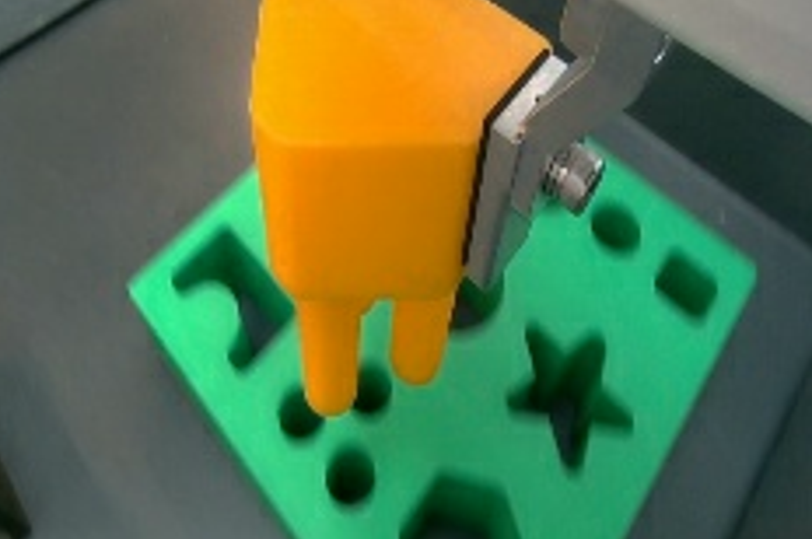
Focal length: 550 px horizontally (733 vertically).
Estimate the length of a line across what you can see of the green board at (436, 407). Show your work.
Actual span ~ 24.0 cm
Opposite edges: (281, 517), (696, 225)
Span in pixels = sqrt((696 - 281)**2 + (517 - 225)**2) = 507 px
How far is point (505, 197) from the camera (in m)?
0.113
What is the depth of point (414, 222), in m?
0.121
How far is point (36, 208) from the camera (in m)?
0.372
